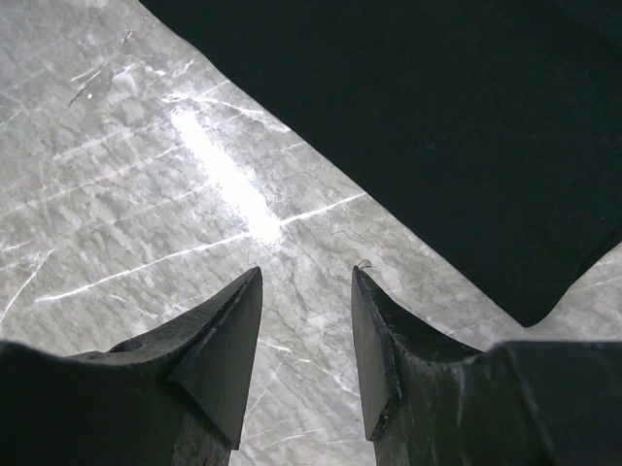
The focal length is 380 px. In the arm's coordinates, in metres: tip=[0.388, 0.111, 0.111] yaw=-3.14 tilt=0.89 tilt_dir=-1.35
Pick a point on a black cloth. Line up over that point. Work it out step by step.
Black cloth: at (471, 112)
Where the gripper would land: (351, 257)
Gap right in the image ≈ 0.072 m
Gap up in the image ≈ 0.086 m
Image right, in the arm's axes = (cos(yaw), sin(yaw)) = (cos(-3.14), sin(-3.14)) = (-1.000, -0.002)
Image up, in the arm's axes = (-sin(yaw), cos(yaw)) = (0.002, -1.000)
Move = gap right × image right + gap up × image up = 0.072 × (-1.000, -0.002) + 0.086 × (0.002, -1.000) = (-0.072, -0.086) m
Goal = tip + move = (0.388, 0.111) + (-0.072, -0.086) = (0.316, 0.025) m
Distance to move = √((-0.072)² + (-0.086)²) = 0.112 m
Lined up before the move (within 0.02 m)? 0.112 ≥ 0.02, so no
